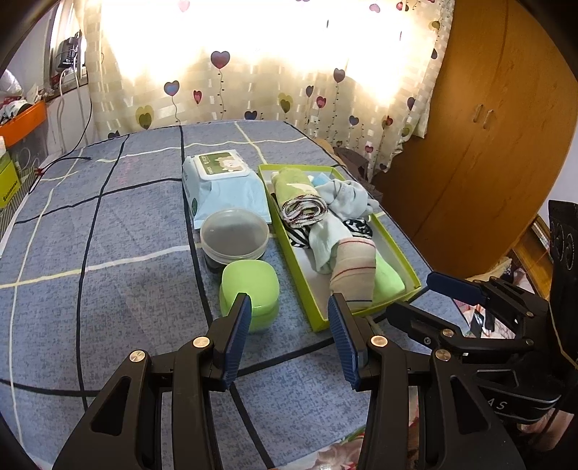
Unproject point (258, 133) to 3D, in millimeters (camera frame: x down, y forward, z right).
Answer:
(-294, 548, -79)

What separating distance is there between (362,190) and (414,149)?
0.86 metres

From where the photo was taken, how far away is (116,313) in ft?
0.58

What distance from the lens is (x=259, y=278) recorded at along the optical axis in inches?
7.18

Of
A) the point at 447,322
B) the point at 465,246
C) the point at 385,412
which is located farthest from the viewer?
the point at 465,246

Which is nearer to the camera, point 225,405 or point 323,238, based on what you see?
point 225,405

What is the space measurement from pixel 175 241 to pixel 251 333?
0.15m

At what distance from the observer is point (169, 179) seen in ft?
1.11

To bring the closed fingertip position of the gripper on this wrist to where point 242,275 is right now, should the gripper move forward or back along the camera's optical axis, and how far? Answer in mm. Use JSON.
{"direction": "forward", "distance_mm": 50}

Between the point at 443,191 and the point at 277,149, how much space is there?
31.21 inches

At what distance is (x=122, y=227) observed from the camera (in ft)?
0.83

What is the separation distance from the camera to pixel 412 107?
72.0 centimetres

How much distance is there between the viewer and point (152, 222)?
273 mm

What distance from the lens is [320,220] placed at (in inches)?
10.33

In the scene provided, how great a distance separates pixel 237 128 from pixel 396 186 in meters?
0.85

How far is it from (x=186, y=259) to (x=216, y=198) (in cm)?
8.1

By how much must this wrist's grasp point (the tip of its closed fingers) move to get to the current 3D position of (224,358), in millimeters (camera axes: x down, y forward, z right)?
(7, -59, -23)

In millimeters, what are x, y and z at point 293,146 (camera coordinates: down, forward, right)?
(-238, 515, 16)

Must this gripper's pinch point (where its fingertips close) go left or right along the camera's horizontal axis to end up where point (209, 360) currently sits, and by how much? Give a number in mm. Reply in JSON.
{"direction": "left", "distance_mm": 29}

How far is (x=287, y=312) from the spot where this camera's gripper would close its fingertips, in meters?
0.10

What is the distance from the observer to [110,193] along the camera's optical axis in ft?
0.95

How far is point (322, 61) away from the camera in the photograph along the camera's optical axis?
23.85 inches

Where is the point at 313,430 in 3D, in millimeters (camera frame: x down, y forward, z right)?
(167, 144, 23)

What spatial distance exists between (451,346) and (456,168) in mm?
979

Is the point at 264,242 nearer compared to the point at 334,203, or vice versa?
the point at 264,242

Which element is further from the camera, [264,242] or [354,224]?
[354,224]

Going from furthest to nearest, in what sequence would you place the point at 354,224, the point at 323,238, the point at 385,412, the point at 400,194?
the point at 400,194, the point at 354,224, the point at 323,238, the point at 385,412
